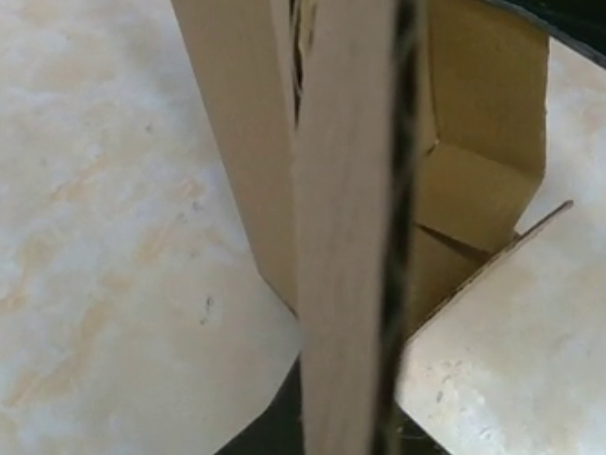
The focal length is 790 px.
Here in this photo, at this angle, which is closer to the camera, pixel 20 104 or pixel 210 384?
pixel 210 384

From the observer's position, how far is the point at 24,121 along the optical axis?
314mm

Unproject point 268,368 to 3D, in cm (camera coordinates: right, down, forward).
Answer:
(-1.2, 5.0, 27.8)

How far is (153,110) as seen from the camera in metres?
0.319

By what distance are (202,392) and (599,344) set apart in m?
0.148

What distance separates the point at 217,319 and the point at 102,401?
0.159 ft

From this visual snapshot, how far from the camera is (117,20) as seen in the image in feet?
1.100

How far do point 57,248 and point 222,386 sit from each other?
8.1cm

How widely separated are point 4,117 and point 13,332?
3.47 inches

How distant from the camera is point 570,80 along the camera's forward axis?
1.105ft

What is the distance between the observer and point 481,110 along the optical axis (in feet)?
0.891

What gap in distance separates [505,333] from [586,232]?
0.186 ft

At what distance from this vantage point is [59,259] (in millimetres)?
292

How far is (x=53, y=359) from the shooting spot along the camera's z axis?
277mm

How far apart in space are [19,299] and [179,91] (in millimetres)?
103

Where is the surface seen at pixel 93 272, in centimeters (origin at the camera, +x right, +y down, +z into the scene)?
(-7.6, 1.7, 29.1)

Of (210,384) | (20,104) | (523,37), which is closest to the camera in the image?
(523,37)

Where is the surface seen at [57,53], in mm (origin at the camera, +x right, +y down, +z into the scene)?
(-100, -70, 327)

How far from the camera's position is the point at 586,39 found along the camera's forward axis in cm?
21.7

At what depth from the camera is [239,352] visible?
0.924 feet

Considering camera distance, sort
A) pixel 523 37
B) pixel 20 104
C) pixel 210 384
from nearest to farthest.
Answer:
pixel 523 37, pixel 210 384, pixel 20 104
